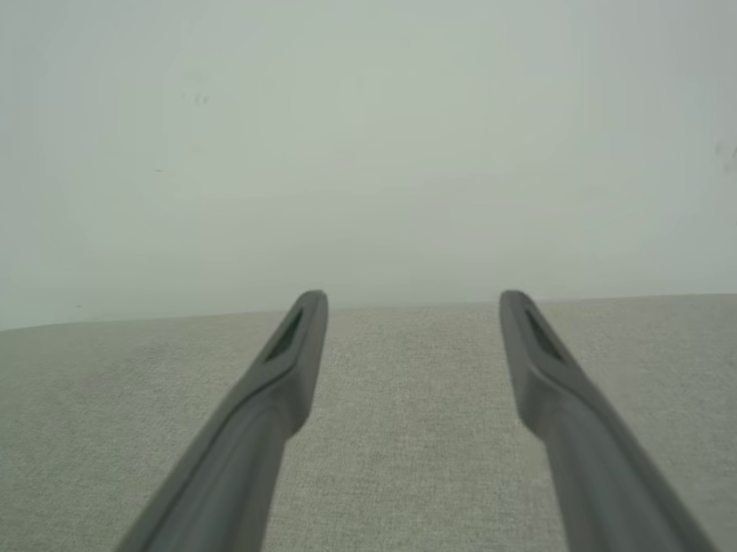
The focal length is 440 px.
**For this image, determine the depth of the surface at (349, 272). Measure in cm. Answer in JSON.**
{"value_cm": 70.7}

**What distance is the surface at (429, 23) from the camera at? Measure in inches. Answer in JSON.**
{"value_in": 21.3}

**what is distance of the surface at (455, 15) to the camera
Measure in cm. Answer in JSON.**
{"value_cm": 53.1}

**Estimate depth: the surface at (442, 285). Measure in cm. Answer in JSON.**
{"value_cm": 68.0}

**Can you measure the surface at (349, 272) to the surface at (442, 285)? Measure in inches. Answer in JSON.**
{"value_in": 5.9}

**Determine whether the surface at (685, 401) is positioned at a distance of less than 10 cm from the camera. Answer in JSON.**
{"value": false}

